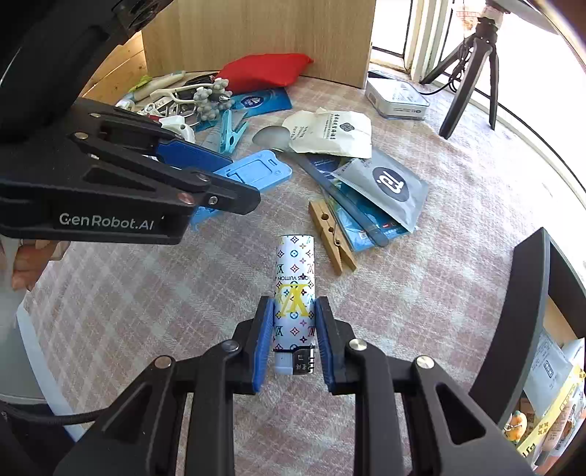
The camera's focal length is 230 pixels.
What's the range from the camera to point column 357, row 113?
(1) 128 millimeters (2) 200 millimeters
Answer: (2)
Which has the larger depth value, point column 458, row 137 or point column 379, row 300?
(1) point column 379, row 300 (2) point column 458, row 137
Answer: (2)
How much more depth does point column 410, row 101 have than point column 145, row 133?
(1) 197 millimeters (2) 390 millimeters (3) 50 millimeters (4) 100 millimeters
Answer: (4)
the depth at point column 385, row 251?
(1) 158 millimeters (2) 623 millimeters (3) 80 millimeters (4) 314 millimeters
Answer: (1)
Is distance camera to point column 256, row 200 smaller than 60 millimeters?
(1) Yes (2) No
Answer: (2)
